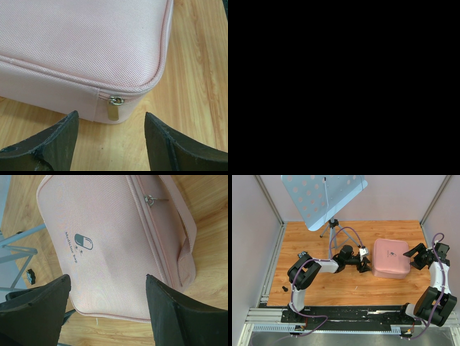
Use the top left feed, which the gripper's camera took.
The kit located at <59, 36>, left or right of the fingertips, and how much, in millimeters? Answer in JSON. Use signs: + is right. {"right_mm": -46}
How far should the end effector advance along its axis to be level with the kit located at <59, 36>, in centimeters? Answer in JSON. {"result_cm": 5.6}
